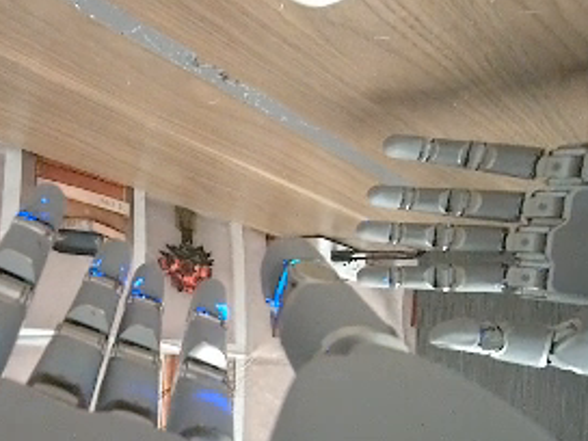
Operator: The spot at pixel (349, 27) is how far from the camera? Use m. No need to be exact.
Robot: approx. 0.32 meters
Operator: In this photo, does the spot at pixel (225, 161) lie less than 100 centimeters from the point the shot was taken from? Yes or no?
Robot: yes
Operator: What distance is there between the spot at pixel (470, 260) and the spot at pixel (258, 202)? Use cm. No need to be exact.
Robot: approx. 30 centimeters
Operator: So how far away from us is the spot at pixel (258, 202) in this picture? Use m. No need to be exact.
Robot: approx. 0.64 meters
